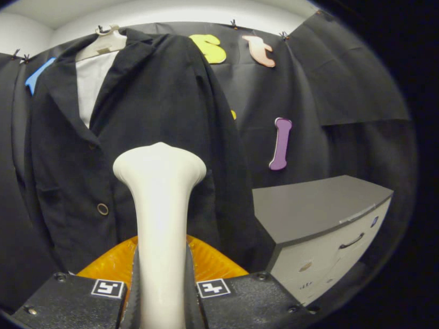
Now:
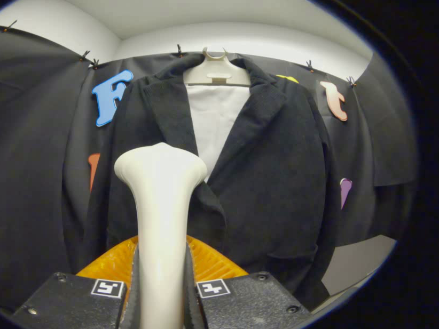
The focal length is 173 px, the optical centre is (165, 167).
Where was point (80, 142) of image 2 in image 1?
[22, 131]
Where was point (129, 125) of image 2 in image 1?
[37, 105]
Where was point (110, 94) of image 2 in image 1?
hidden
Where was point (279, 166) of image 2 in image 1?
[140, 107]
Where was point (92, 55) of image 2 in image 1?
[23, 51]
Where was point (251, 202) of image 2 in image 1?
[118, 139]
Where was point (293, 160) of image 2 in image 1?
[155, 99]
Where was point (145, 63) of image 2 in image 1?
[68, 47]
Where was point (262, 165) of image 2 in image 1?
[125, 109]
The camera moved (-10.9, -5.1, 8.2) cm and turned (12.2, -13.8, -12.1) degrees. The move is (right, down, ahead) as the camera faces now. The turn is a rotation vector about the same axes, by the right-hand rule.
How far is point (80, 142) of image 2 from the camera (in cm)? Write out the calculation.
Match in image 1: (22, 131)
Lens distortion: too large to triangulate
Depth ≈ 76.3 cm
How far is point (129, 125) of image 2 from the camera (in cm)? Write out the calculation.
Match in image 1: (37, 105)
Lens distortion: too large to triangulate
Depth ≈ 25.8 cm
